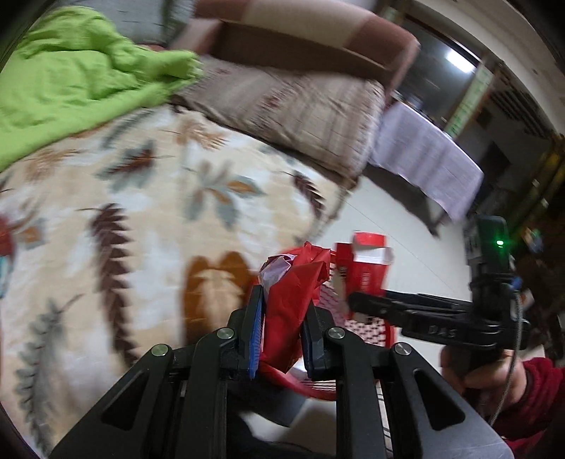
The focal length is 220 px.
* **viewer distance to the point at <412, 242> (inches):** 54.2
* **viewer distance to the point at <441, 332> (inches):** 4.0
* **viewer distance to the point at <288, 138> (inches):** 18.8
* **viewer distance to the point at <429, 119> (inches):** 76.8
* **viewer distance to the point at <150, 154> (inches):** 13.3
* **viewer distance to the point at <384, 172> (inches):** 82.3
